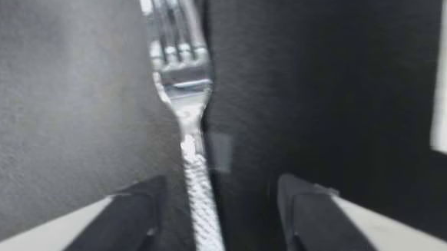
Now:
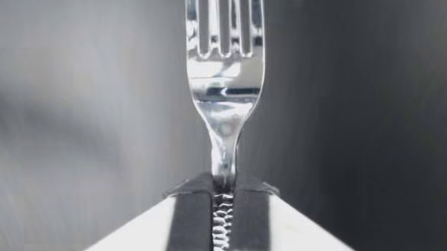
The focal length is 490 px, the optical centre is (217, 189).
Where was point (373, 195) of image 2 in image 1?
[325, 72]
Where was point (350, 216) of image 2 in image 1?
[302, 96]
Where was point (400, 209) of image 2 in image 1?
[353, 86]
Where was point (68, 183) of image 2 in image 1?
[7, 70]
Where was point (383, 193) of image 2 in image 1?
[336, 70]
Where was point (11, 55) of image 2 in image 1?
out of view
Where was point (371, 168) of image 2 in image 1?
[323, 43]
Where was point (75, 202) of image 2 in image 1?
[15, 90]
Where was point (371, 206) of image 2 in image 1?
[323, 84]
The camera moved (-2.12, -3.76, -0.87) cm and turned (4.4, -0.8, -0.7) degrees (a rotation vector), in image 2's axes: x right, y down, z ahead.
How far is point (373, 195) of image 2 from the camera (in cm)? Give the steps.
Match in image 1: (325, 72)
Lens distortion: small
Without the rotation = (325, 72) rotated by (-4.4, 0.8, 0.7) degrees = (332, 112)
Shift in y = 112 - 195 = -83 px
Pixels from centre = 112 - 189 = -77 px
Depth = (focal length · move down - pixels from centre · move ahead) / shift = (490 · (-3.76) - (-77) · (-0.87)) / (-83) = (-1842.4 - 66.99) / (-83) = -1909.39 / (-83) = 23.0 cm
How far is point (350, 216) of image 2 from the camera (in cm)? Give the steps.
Match in image 1: (302, 96)
Lens distortion: small
Without the rotation = (302, 96) rotated by (-4.4, 0.8, 0.7) degrees = (309, 135)
Shift in y = 135 - 216 = -81 px
Pixels from centre = 135 - 189 = -54 px
Depth = (focal length · move down - pixels from centre · move ahead) / shift = (490 · (-3.76) - (-54) · (-0.87)) / (-81) = (-1842.4 - 46.98) / (-81) = -1889.38 / (-81) = 23.3 cm
